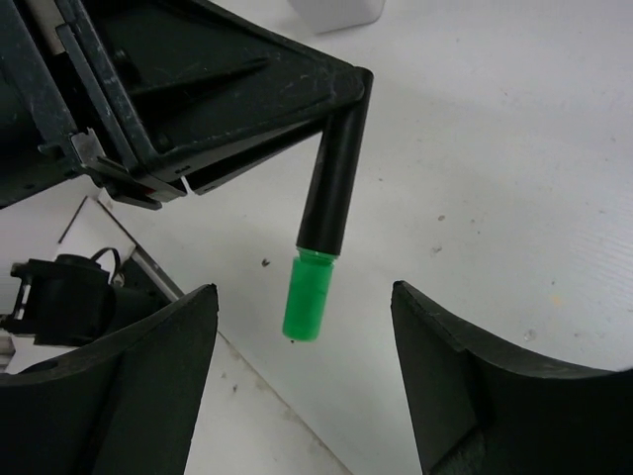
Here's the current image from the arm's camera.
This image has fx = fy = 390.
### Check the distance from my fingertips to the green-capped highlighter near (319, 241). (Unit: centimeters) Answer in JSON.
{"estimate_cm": 2.0}

